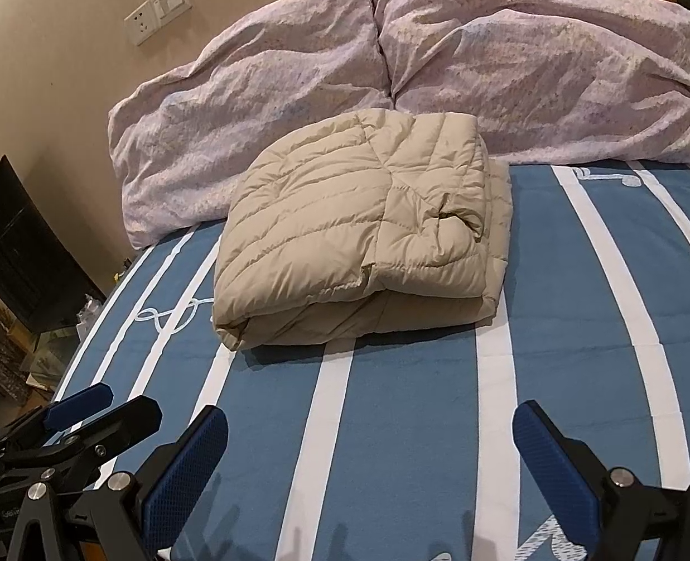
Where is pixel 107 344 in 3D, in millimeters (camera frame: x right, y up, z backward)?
(-397, -96, -467)

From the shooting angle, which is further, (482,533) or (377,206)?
(377,206)

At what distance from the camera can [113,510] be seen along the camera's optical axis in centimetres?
5.2

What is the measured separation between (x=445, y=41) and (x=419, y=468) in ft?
1.59

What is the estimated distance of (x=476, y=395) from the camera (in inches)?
8.75

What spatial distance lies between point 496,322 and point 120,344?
1.688 feet

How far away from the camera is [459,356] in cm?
25.1

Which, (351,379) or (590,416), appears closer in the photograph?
(590,416)

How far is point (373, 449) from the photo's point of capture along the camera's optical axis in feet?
0.72

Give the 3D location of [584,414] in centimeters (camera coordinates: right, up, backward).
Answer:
(16.1, -8.8, -17.8)

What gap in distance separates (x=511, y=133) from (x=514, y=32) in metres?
0.15

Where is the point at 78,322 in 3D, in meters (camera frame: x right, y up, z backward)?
(-0.889, -0.117, -0.887)

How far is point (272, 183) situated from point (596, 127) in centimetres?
43.0

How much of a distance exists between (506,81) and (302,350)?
0.42 meters

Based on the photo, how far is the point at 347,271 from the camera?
0.818 feet

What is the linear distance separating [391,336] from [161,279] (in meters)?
0.45

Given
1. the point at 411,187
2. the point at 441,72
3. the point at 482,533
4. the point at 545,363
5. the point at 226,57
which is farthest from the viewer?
the point at 226,57

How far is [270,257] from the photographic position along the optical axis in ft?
0.88

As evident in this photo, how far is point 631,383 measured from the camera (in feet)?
0.58

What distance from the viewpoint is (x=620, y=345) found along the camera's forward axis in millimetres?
199

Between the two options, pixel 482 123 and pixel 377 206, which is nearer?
pixel 377 206

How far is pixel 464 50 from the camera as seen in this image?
0.36m

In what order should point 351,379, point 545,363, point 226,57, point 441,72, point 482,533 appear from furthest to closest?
point 226,57 > point 441,72 > point 351,379 > point 545,363 > point 482,533
